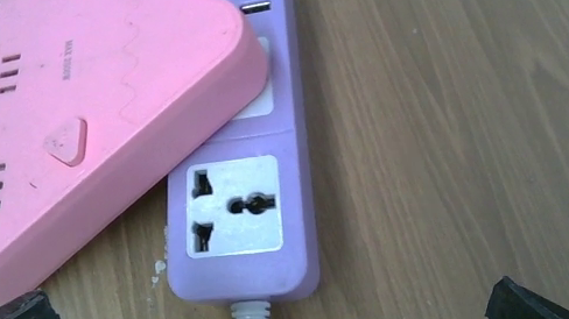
Does nudging the socket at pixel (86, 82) on its left side, as the camera sees it, move it closer or farther, relative to the purple power strip? closer
Pulling the socket to centre it in the picture: is the trailing edge its left or right side? left
